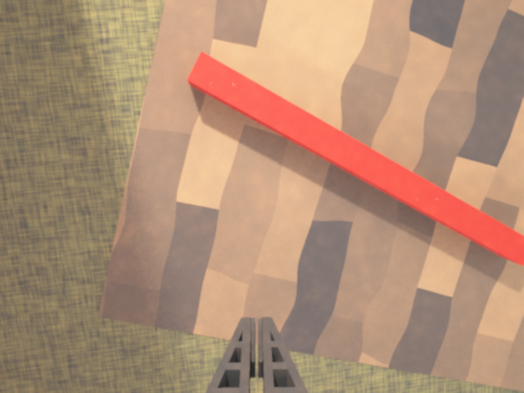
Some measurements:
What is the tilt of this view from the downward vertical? 11 degrees
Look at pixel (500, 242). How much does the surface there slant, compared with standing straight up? 90 degrees
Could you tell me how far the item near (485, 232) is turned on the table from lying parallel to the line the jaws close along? 28 degrees
